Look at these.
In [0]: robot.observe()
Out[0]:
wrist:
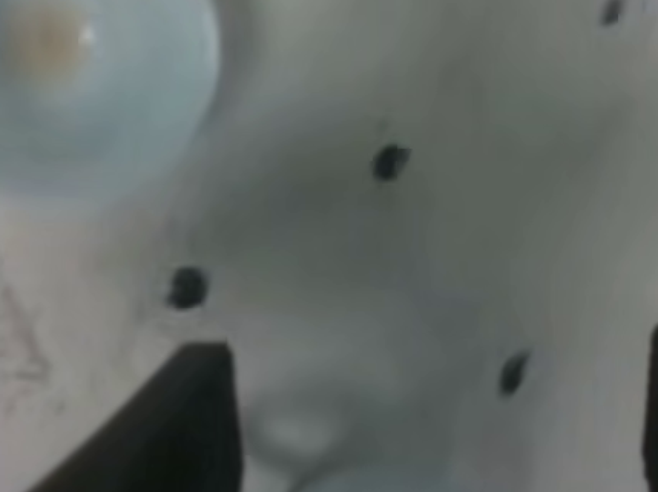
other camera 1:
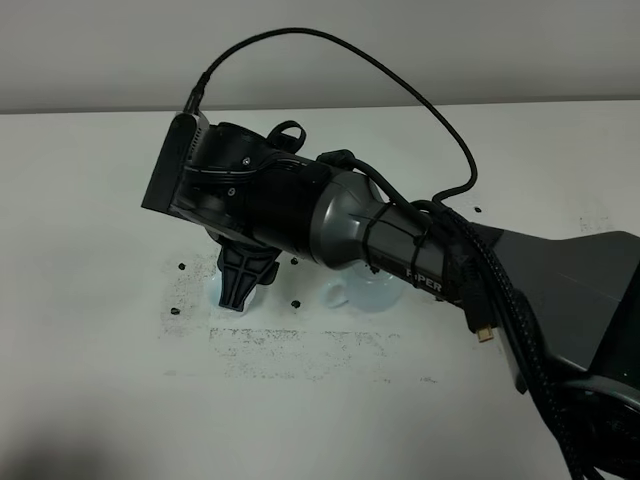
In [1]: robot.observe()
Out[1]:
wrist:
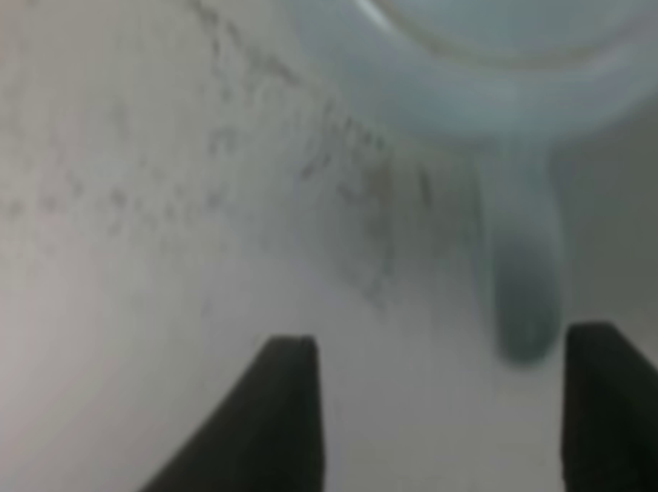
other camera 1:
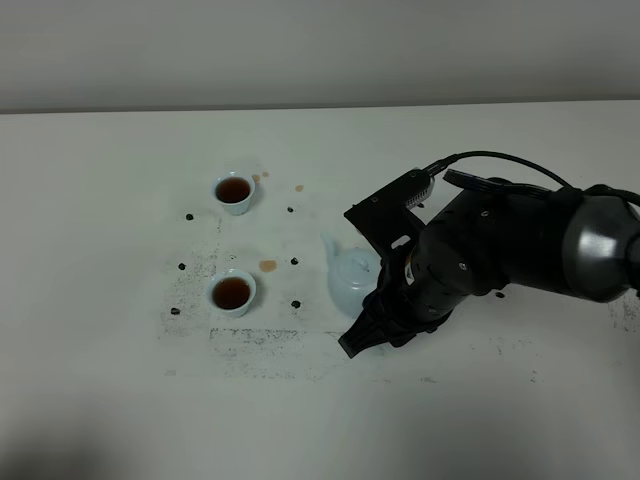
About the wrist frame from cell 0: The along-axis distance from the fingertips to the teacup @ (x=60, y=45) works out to 9.2 cm.
